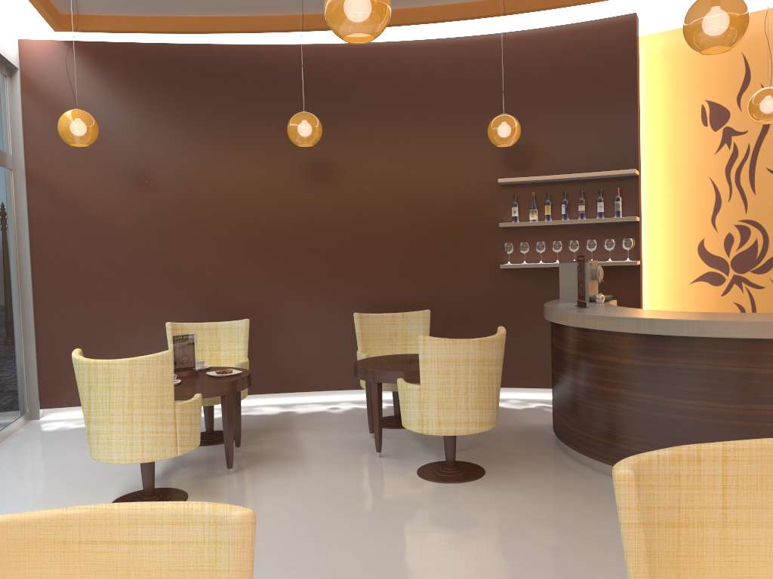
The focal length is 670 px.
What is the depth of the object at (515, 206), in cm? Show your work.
Edge pixels: (514, 194), (515, 222)
Real span ≈ 29.2 cm
Apparent span = √((515 - 514)² + (222 - 194)²) = 28 px
Distance from the camera = focal length × real span / apparent span = 670 × 29.2 / 28 = 698.7 cm
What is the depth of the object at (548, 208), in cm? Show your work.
Edge pixels: (547, 192), (548, 221)
Real span ≈ 29.5 cm
Apparent span = √((548 - 547)² + (221 - 192)²) = 29 px
Distance from the camera = focal length × real span / apparent span = 670 × 29.5 / 29 = 681.6 cm
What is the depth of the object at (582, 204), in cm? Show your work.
Edge pixels: (581, 190), (581, 219)
Real span ≈ 29.3 cm
Apparent span = 219 - 190 = 29 px
Distance from the camera = focal length × real span / apparent span = 670 × 29.3 / 29 = 676.9 cm
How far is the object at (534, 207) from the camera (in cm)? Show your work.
Edge pixels: (533, 192), (534, 222)
Real span ≈ 30.5 cm
Apparent span = √((534 - 533)² + (222 - 192)²) = 30 px
Distance from the camera = focal length × real span / apparent span = 670 × 30.5 / 30 = 681.2 cm
